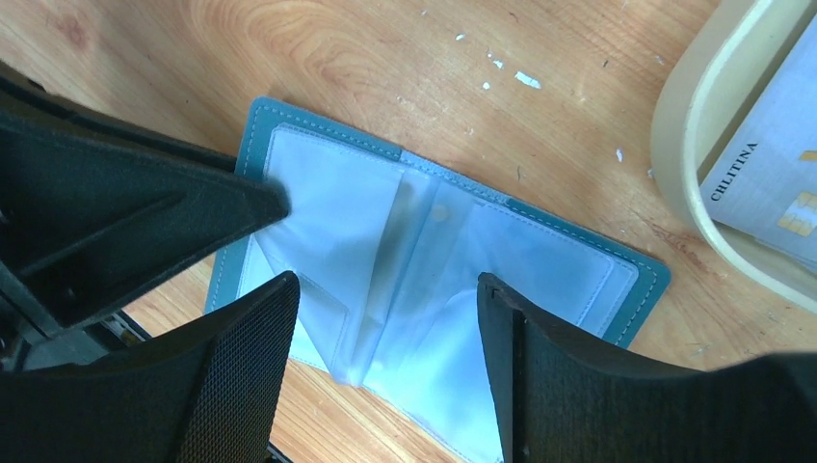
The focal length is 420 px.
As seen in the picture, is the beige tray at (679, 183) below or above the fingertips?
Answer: Above
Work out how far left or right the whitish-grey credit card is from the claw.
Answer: Right: 11.0 centimetres
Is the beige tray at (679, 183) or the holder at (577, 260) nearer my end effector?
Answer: The holder
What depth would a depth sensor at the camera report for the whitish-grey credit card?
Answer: 11.6 centimetres
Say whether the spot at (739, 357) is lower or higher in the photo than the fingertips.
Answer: Lower
